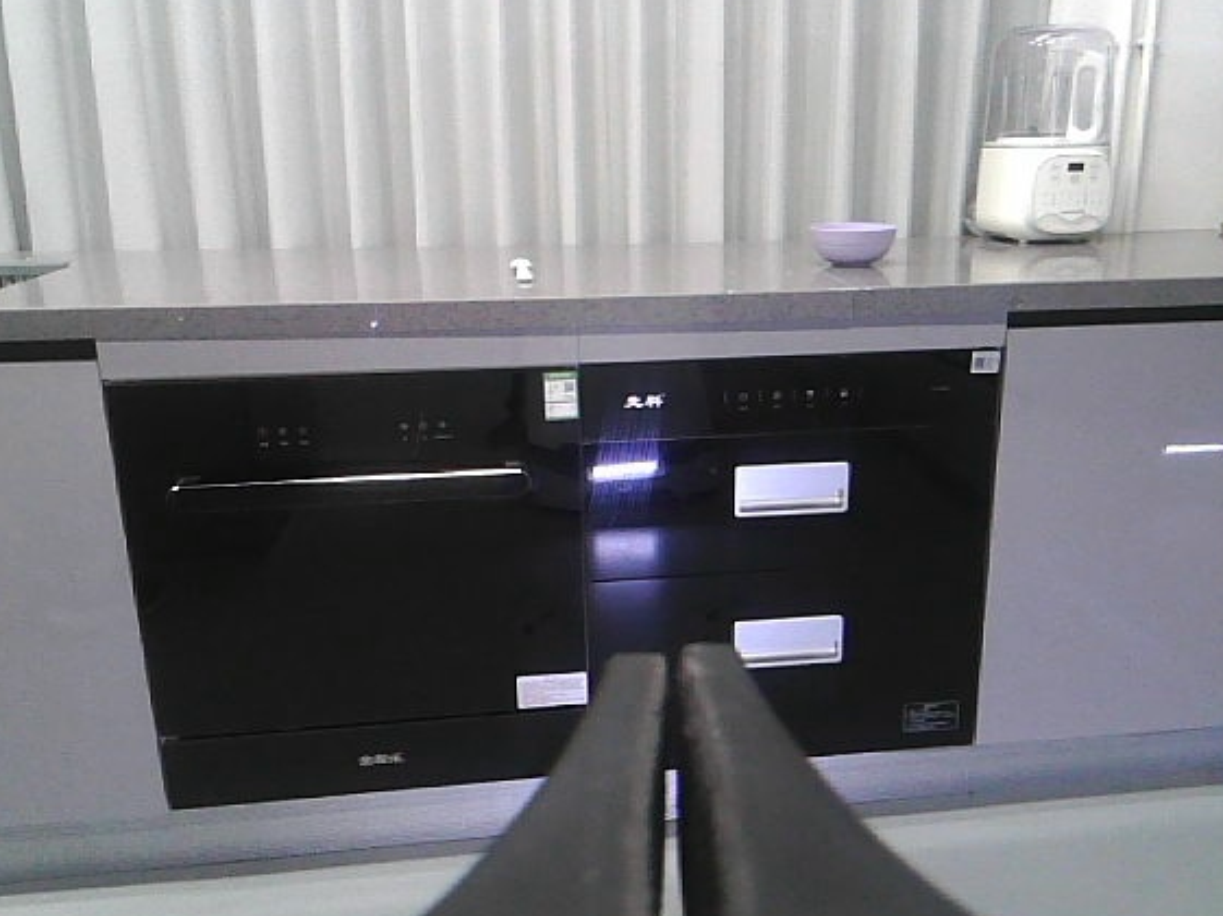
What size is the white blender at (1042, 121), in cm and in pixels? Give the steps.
Physical span ≈ 36.3 cm
Opposite edges: (1039, 239), (1045, 27)
Span in the image = √((1045 − 1039)² + (239 − 27)²) = 212 px
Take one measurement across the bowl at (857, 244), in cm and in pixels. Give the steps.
Physical span ≈ 11.5 cm
Opposite edges: (814, 244), (890, 244)
Span in the image = 890 − 814 = 76 px
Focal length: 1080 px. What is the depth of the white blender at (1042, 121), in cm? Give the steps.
Distance from the camera = focal length × physical span ÷ span in the image = 1080 × 36.3 ÷ 212 = 184.9 cm
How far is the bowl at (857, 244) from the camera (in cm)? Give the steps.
Distance from the camera = focal length × physical span ÷ span in the image = 1080 × 11.5 ÷ 76 = 163.4 cm
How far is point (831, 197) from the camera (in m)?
2.122
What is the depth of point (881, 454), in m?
1.496
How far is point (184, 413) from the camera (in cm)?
135.5
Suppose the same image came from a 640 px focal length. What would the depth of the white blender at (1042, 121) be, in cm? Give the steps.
Distance from the camera = focal length × physical span ÷ span in the image = 640 × 36.3 ÷ 212 = 109.6 cm
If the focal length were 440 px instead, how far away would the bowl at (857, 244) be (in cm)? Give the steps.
Distance from the camera = focal length × physical span ÷ span in the image = 440 × 11.5 ÷ 76 = 66.6 cm
